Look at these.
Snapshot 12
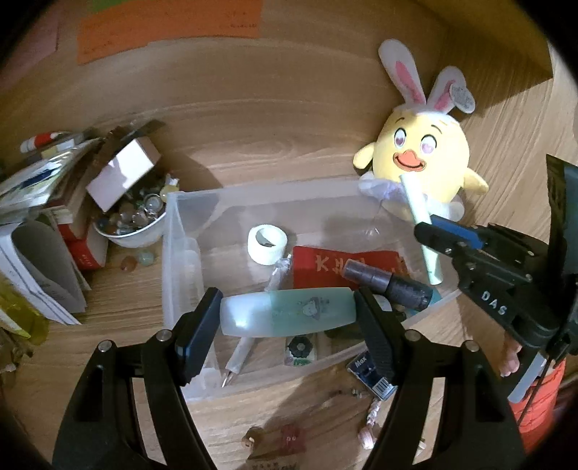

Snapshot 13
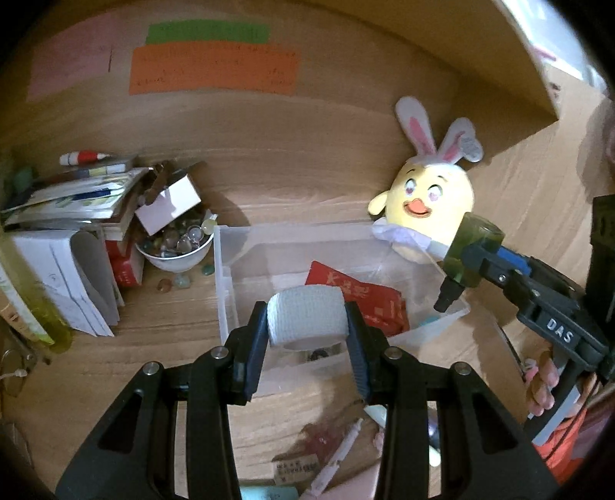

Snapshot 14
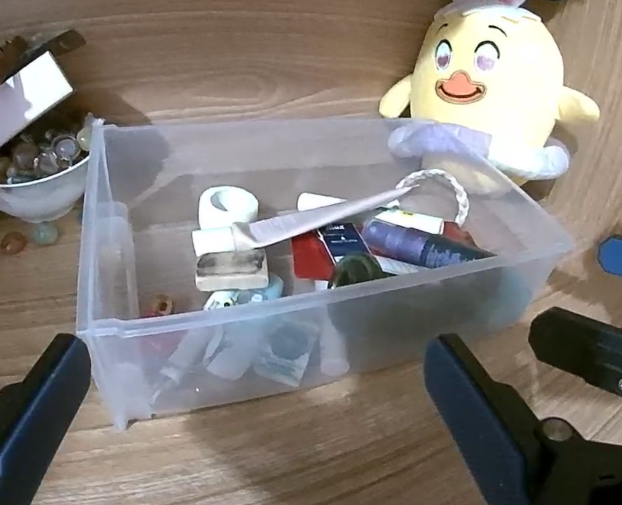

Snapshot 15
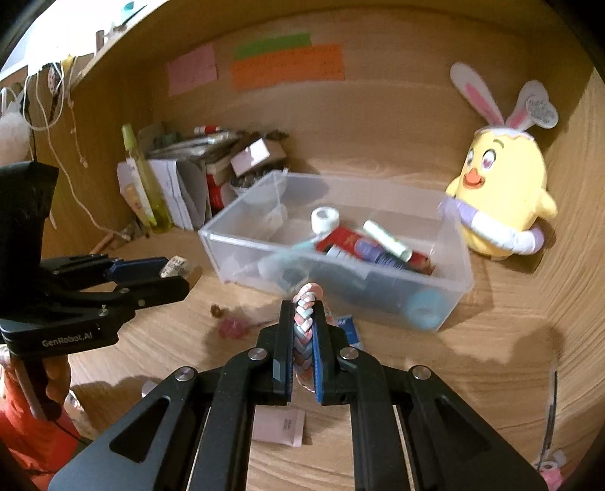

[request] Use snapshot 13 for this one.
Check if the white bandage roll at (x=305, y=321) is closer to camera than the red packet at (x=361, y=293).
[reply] Yes
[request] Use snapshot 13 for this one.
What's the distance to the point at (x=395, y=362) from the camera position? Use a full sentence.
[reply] The estimated depth of the point at (x=395, y=362) from the camera is 7.0 cm.
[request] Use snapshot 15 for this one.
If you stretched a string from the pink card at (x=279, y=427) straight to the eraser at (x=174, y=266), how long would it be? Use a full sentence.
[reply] The pink card at (x=279, y=427) and the eraser at (x=174, y=266) are 15.2 cm apart.
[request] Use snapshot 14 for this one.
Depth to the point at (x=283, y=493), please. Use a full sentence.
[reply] The picture puts the point at (x=283, y=493) at a depth of 17.2 cm.
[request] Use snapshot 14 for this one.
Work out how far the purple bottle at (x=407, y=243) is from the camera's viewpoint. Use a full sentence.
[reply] The depth of the purple bottle at (x=407, y=243) is 24.9 cm.
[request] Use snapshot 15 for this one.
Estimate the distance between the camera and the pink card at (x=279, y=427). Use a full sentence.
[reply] The pink card at (x=279, y=427) is at a depth of 14.1 cm.
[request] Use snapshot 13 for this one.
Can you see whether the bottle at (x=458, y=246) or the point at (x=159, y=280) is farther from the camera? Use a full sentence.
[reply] Of the pair the bottle at (x=458, y=246) and the point at (x=159, y=280), the one farther out is the point at (x=159, y=280).
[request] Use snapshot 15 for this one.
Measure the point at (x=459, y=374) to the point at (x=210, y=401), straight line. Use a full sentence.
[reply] The point at (x=459, y=374) and the point at (x=210, y=401) are 20.5 cm apart.
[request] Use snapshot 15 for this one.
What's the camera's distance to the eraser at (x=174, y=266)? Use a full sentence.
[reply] The depth of the eraser at (x=174, y=266) is 17.1 cm.
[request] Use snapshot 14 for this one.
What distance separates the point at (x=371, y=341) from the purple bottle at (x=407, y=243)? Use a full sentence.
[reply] The actual distance between the point at (x=371, y=341) and the purple bottle at (x=407, y=243) is close to 7.1 cm.
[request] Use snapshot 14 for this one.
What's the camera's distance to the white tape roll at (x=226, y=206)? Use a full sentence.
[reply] From the lens, the white tape roll at (x=226, y=206) is about 29.4 cm away.
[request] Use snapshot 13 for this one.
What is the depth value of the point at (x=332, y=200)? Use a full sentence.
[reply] Along the camera's viewing axis, the point at (x=332, y=200) is 40.0 cm out.
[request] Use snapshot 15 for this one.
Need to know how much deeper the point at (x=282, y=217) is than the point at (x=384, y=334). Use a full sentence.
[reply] The extra depth of the point at (x=282, y=217) over the point at (x=384, y=334) is 16.4 cm.
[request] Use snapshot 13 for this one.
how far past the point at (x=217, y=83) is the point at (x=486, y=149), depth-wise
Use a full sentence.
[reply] With the point at (x=217, y=83) set to zero depth, the point at (x=486, y=149) sits at 8.7 cm.
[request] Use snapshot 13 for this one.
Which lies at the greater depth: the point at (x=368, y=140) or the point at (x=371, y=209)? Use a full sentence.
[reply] Looking at the point at (x=368, y=140) and the point at (x=371, y=209), the one further back is the point at (x=371, y=209).
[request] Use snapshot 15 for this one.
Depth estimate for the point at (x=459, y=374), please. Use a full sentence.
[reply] From where the picture was taken, the point at (x=459, y=374) is about 15.0 cm away.
